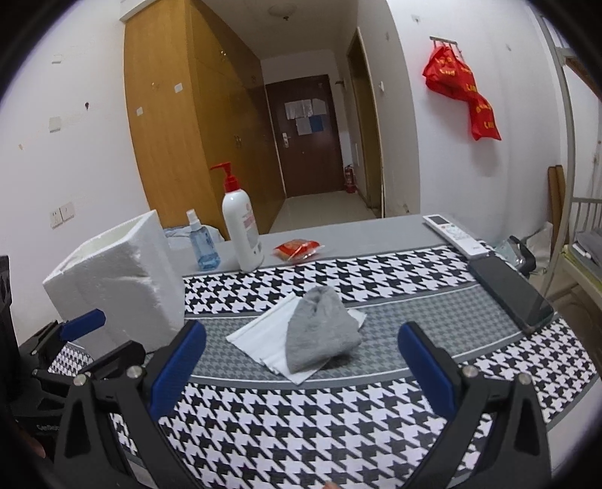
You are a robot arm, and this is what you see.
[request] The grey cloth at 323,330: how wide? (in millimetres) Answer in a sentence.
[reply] The width of the grey cloth at 323,330 is 72 mm.
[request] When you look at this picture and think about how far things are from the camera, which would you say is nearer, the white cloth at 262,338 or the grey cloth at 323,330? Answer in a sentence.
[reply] In the comparison between the white cloth at 262,338 and the grey cloth at 323,330, the closer to the camera is the grey cloth.
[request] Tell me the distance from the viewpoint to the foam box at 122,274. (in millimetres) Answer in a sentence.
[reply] The estimated depth of the foam box at 122,274 from the camera is 210 mm.
